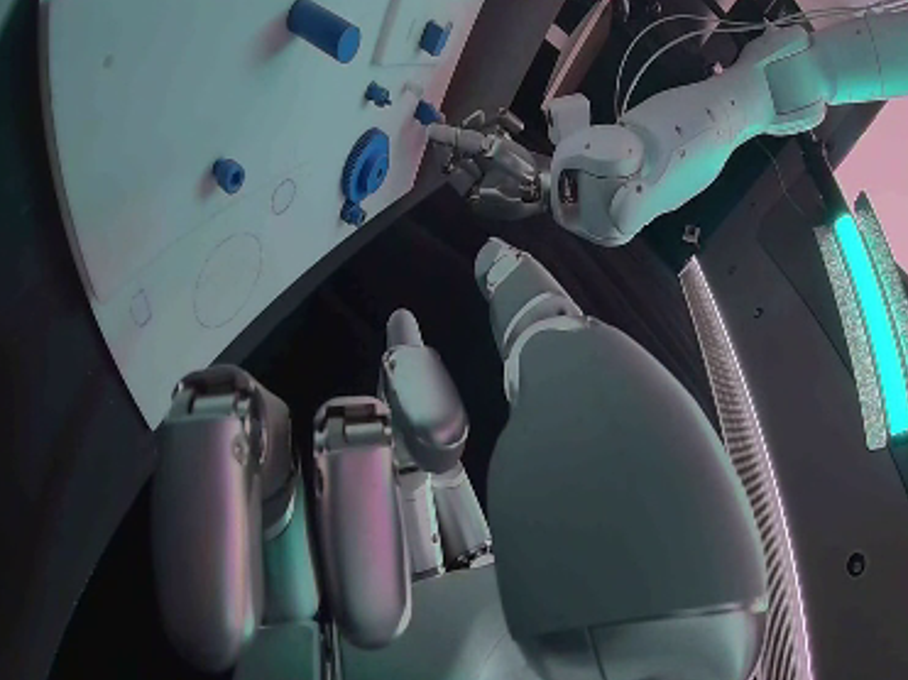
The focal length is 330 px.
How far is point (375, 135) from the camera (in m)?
0.250
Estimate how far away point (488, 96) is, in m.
0.504
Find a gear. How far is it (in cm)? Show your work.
Location: (365, 165)
Edges: (342, 216), (384, 133)
Span in pixels = √((384 - 342)² + (216 - 133)²) = 93 px
Physical span ≈ 7.4 cm
Depth = focal length · physical span / span in pixels = 330 · 7.4 / 93 = 26.3 cm
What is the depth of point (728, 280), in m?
2.031
